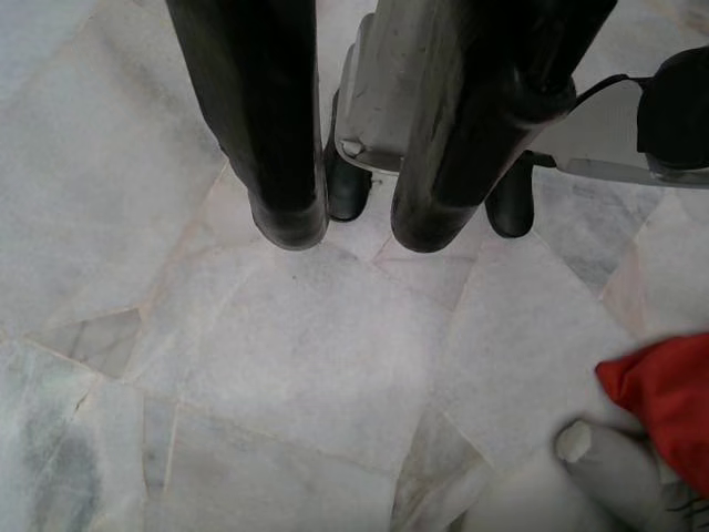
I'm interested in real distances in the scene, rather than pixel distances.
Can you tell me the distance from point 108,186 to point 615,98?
589 mm

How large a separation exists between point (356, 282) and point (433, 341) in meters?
0.14

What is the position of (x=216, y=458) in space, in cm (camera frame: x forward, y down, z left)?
(59.9, 26.8, 19.4)

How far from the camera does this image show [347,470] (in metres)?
0.62

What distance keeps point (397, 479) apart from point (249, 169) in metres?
0.65

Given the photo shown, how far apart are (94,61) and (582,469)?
86.9 centimetres

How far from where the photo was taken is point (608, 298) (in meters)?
0.67

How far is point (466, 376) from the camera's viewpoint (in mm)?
641

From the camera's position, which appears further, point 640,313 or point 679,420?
point 640,313

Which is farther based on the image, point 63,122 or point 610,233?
point 610,233

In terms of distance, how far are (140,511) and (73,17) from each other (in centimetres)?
66.7

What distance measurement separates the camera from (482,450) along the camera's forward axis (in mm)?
645

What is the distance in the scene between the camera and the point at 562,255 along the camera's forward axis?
0.66 m

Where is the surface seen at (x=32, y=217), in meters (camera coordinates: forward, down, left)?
(0.571, -0.060, 0.428)

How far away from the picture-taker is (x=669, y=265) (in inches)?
26.76

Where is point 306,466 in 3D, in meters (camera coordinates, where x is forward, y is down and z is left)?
(0.614, 0.285, 0.072)

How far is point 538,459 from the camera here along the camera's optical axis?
0.66 metres

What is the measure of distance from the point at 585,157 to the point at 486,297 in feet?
0.96

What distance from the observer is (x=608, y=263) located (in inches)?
26.24

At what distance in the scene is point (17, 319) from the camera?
0.57 m
